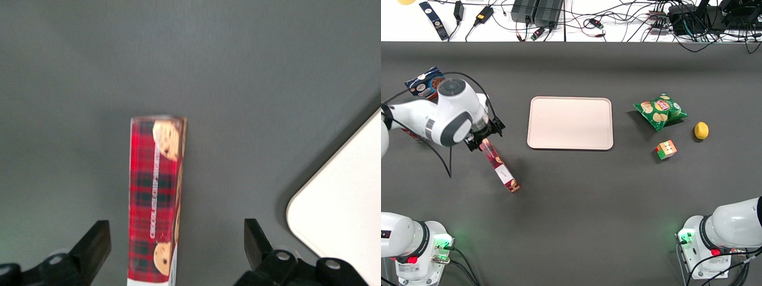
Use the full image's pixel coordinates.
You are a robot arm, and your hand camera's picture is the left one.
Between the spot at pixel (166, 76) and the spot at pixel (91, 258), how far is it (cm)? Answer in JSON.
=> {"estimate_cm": 20.9}
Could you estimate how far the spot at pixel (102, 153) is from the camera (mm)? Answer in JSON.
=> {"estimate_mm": 290}
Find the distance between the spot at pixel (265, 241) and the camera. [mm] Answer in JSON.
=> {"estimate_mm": 115}
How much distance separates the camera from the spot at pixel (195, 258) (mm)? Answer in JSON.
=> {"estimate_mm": 317}
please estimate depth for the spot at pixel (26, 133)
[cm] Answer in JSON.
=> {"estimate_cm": 28.5}
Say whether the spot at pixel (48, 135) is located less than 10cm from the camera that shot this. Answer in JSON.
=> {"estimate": false}
